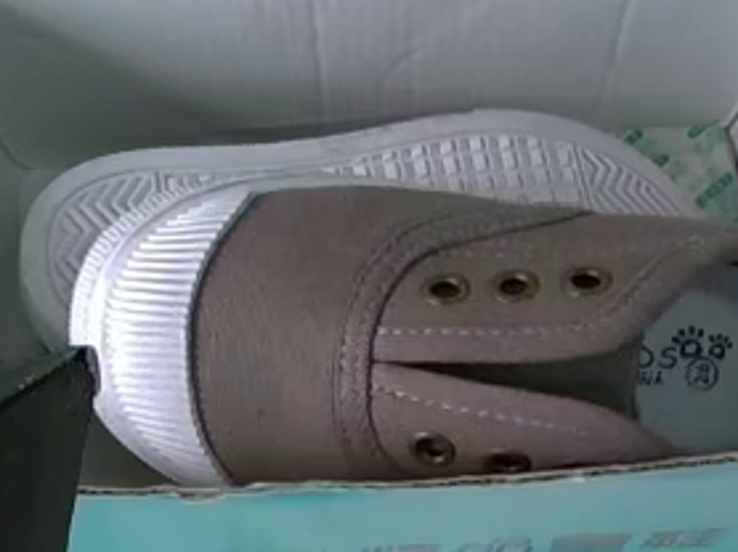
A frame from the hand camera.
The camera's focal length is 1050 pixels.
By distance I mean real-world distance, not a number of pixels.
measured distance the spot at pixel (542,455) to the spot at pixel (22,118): 15.7 cm
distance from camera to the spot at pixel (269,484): 16.4 cm
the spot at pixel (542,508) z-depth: 17.4 cm
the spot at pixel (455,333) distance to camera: 16.3 cm
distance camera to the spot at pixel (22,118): 25.2 cm
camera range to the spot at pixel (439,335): 16.3 cm
